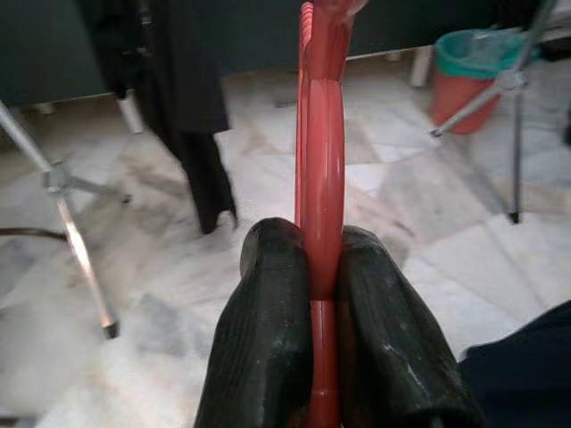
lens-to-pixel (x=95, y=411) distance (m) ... 0.74
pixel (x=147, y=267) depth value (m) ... 0.94
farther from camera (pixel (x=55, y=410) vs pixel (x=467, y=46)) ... pixel (x=467, y=46)
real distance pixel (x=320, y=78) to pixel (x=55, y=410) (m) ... 0.94
